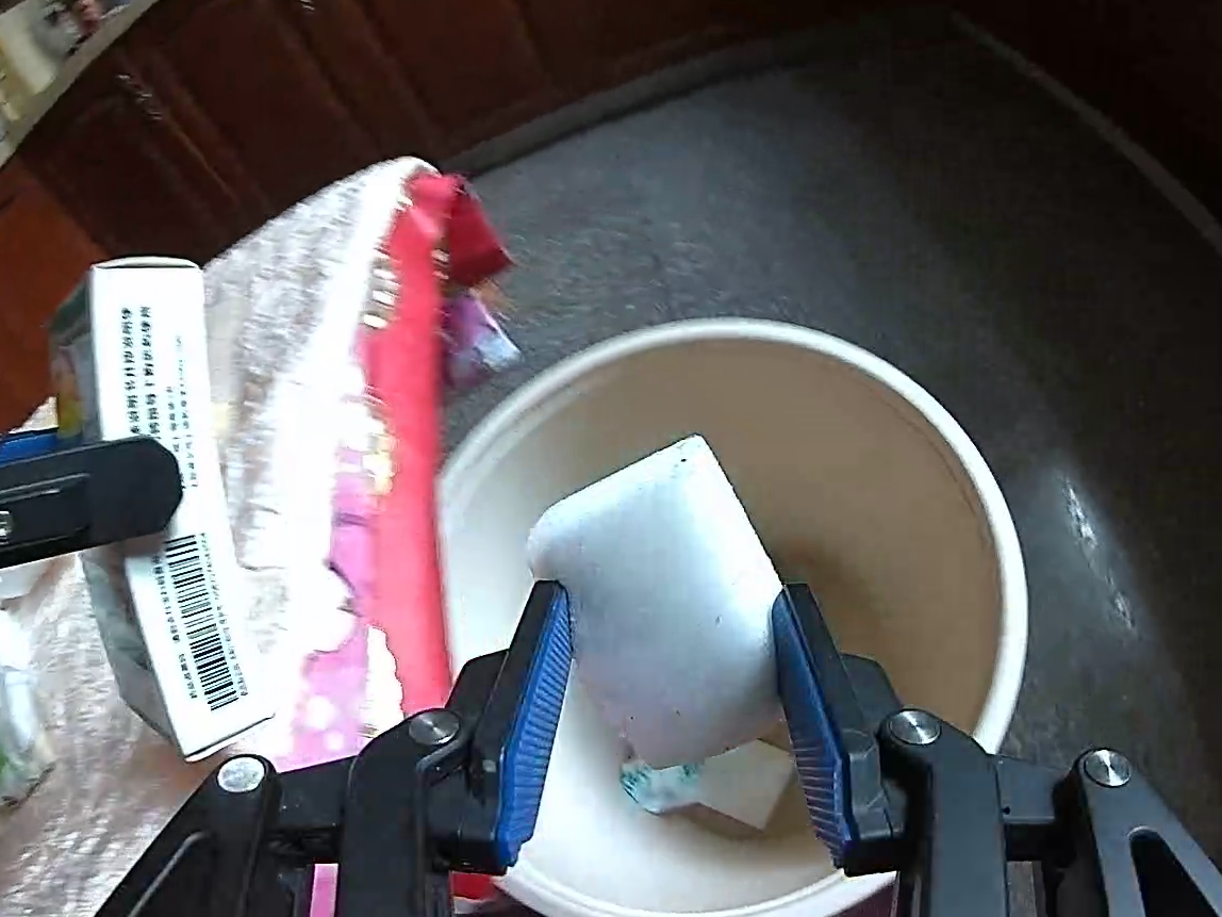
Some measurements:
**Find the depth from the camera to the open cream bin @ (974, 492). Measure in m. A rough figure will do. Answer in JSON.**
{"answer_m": 0.23}

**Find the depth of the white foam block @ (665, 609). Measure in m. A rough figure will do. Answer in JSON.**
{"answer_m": 0.10}

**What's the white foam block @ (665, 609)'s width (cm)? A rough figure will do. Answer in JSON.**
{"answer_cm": 4}

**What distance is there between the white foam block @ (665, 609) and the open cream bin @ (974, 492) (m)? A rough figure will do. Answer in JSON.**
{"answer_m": 0.18}

